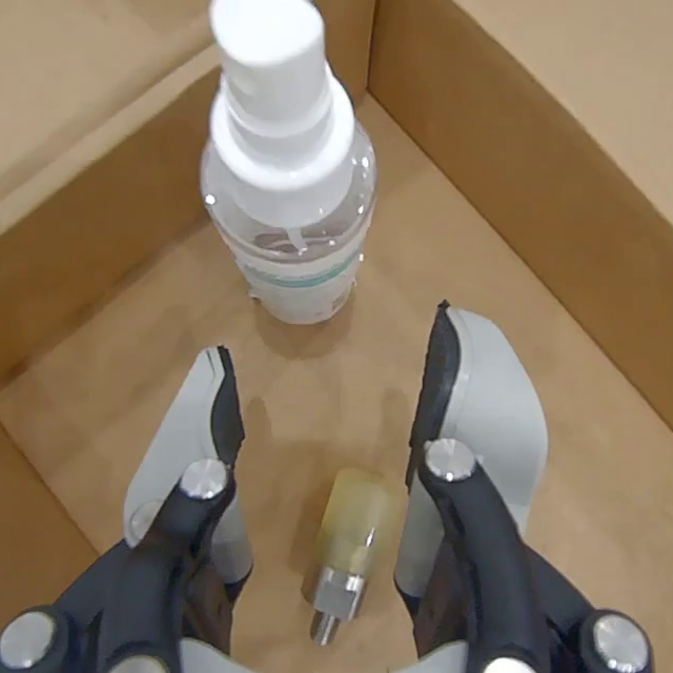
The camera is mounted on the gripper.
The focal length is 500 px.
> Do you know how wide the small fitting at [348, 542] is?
2.1 centimeters.
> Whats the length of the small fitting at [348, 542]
6.3 centimeters.
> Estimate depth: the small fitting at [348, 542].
17.4 centimeters.
